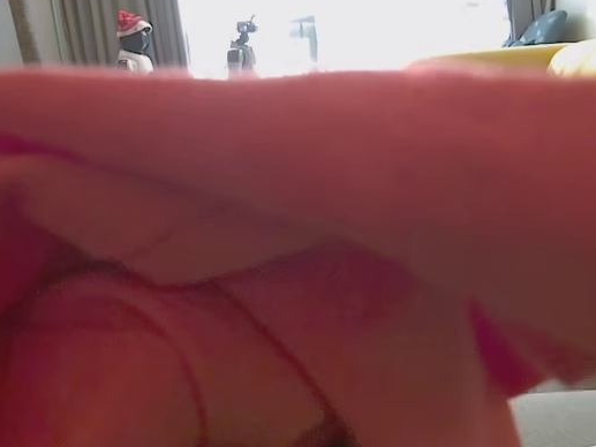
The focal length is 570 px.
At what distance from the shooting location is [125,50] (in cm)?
354.9

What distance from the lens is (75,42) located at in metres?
3.684

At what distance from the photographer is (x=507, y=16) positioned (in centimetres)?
376.3

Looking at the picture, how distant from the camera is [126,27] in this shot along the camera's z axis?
3487mm

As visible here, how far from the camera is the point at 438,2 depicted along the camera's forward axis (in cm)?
382.0

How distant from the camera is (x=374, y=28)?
392.5 cm

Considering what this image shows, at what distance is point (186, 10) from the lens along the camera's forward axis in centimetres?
403.2

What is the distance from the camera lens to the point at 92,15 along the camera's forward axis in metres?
3.740
